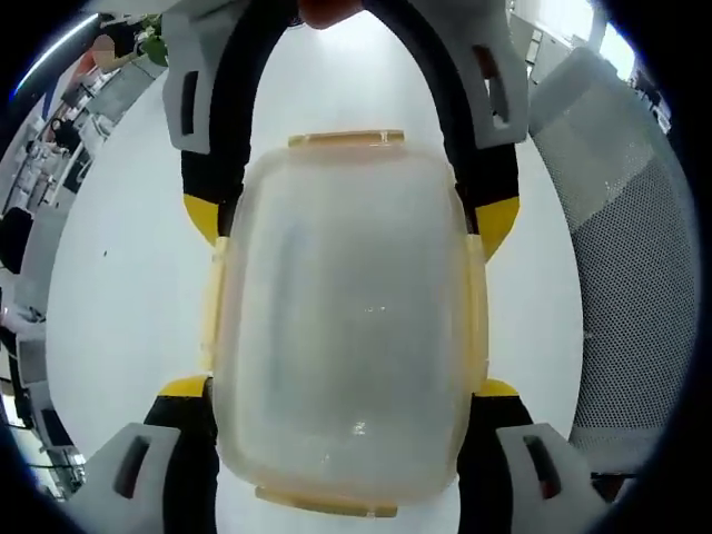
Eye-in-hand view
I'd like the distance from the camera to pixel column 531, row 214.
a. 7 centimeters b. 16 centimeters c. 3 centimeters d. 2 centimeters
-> b. 16 centimeters
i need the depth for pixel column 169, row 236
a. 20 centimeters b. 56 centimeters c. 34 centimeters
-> a. 20 centimeters
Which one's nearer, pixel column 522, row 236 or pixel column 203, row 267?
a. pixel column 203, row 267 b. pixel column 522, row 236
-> b. pixel column 522, row 236
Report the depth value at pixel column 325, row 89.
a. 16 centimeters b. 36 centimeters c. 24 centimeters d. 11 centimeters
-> c. 24 centimeters
